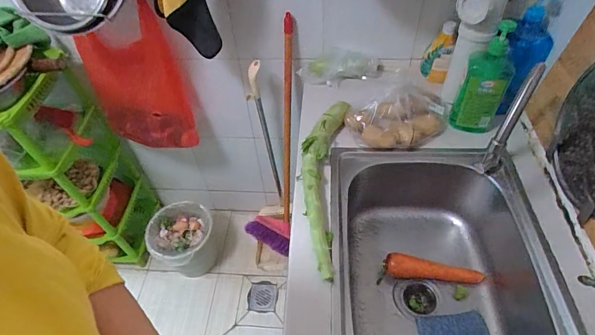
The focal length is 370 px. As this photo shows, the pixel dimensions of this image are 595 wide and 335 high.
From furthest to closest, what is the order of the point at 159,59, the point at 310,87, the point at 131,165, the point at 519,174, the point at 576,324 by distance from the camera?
the point at 131,165, the point at 310,87, the point at 159,59, the point at 519,174, the point at 576,324

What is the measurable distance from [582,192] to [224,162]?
111.0 cm

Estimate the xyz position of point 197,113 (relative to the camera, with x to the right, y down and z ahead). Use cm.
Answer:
(-33.1, -17.9, 121.5)

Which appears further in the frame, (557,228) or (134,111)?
(134,111)

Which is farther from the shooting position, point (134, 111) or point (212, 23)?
point (134, 111)

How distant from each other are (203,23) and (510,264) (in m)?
0.905

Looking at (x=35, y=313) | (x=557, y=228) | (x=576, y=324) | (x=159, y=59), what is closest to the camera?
(x=35, y=313)

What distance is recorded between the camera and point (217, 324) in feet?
4.485

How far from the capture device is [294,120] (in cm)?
123.6

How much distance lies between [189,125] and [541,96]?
0.930 meters

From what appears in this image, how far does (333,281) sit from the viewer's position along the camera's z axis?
656 mm

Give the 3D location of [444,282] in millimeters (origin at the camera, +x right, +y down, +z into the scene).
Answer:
(340, 268, 849)

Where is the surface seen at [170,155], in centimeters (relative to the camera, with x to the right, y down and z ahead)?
(-49.2, -4.7, 141.2)

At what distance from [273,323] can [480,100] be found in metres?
1.042

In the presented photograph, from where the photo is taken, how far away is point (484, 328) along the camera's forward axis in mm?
783

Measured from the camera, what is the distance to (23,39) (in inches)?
38.88

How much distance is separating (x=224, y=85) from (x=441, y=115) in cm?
60.4

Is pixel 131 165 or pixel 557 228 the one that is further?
pixel 131 165

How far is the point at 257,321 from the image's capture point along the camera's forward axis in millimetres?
1375

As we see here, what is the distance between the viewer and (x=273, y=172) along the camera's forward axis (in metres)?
1.441

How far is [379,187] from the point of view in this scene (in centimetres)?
92.4

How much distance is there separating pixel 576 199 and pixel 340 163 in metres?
0.462

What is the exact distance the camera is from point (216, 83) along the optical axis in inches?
41.80
